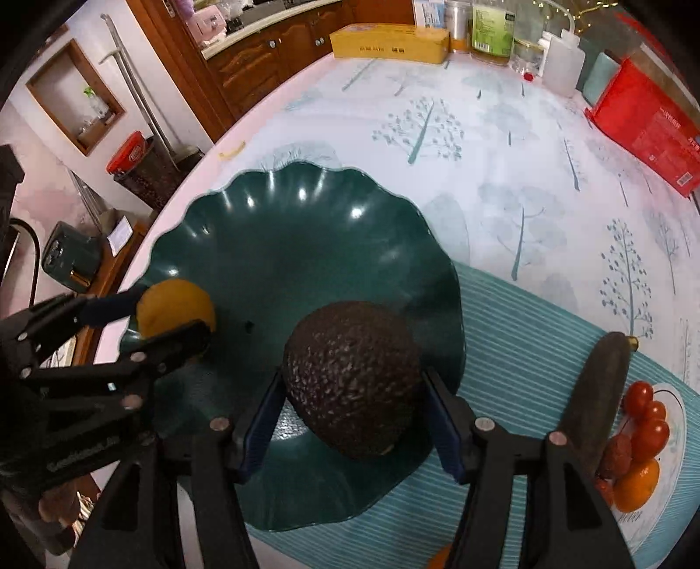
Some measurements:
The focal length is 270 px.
does the dark avocado at pixel (352, 385) sit further than 200 mm away from the lens
=> No
Taking the spot at pixel (210, 435) as the closer one, how much farther is the spot at pixel (188, 161)? Measure in mm. Answer in a sentence.
=> The spot at pixel (188, 161) is more remote from the camera than the spot at pixel (210, 435) by 918 mm.
Depth reading at the spot at pixel (278, 425)? Measure in mm. Answer in a sentence.
=> The depth of the spot at pixel (278, 425) is 137 mm.
